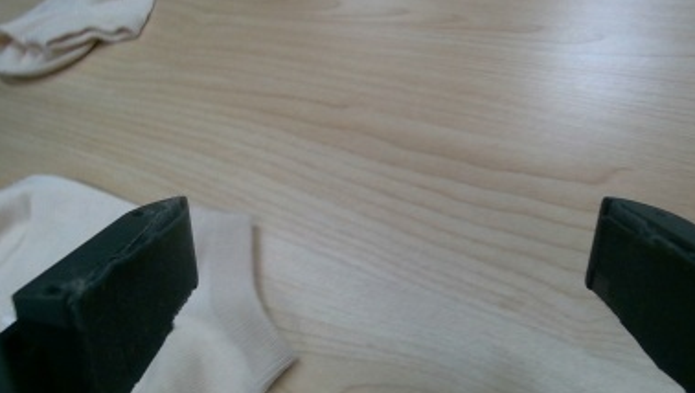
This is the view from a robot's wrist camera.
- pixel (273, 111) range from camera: 224 millimeters
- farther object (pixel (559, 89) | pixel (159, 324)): pixel (559, 89)
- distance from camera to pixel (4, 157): 235 millimeters
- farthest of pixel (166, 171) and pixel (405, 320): pixel (166, 171)
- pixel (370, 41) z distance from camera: 247 millimeters
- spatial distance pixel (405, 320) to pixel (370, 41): 174 millimeters
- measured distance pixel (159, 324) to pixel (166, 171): 151 millimeters
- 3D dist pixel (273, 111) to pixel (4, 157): 160 millimeters
